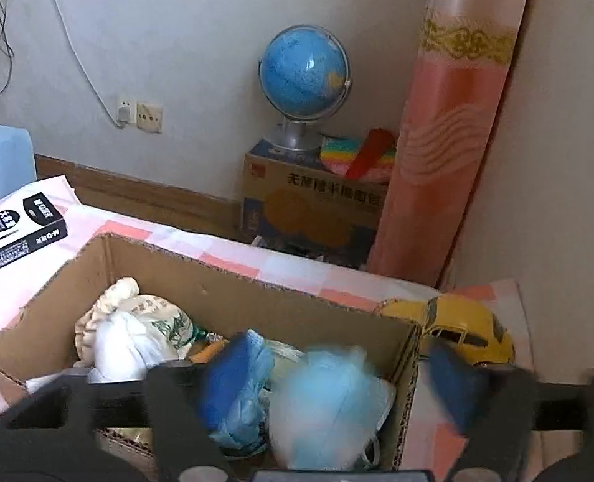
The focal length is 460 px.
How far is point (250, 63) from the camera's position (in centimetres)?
115.0

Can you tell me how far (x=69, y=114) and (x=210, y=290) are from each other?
1351 millimetres

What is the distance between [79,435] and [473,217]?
746mm

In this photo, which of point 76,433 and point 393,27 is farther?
point 393,27

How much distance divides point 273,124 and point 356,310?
1.01 metres

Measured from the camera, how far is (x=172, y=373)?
3.66 inches

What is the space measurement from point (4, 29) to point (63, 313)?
1.51 meters

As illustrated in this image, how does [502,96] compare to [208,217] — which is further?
[208,217]

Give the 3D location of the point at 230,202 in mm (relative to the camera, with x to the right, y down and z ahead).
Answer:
(-199, -115, 1383)

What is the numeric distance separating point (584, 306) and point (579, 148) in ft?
0.50

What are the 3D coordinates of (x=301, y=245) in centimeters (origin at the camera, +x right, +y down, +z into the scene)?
(1.1, 1.2, 109.7)

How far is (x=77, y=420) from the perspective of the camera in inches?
2.74

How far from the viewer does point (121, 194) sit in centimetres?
145.5

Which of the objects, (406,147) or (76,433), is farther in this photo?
(406,147)

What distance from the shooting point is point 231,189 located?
1.36m

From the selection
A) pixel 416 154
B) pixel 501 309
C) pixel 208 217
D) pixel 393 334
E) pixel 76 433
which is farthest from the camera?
pixel 208 217

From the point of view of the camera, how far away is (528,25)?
1.940ft

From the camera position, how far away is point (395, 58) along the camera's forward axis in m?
1.05

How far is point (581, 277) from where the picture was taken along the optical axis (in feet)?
0.97

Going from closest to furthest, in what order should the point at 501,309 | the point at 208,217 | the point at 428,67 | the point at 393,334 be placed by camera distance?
1. the point at 393,334
2. the point at 501,309
3. the point at 428,67
4. the point at 208,217

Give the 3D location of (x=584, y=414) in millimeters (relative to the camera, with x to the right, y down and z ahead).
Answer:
(51, 31, 67)

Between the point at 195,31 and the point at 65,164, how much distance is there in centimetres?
69.8

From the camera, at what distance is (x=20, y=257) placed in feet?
1.25
